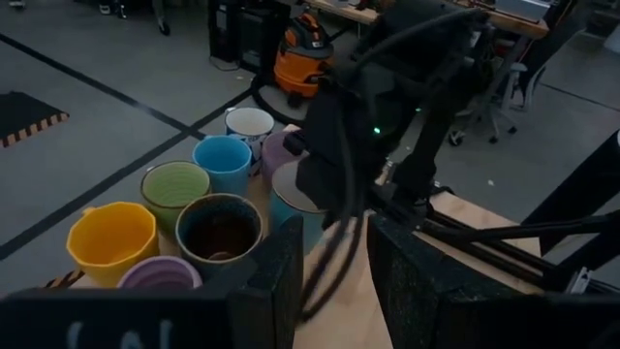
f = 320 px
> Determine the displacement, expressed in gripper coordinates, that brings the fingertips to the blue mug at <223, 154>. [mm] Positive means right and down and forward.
-155, 83, 394
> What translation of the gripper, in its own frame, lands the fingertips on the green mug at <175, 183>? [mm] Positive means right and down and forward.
-202, 102, 311
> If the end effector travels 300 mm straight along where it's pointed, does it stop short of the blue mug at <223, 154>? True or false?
true
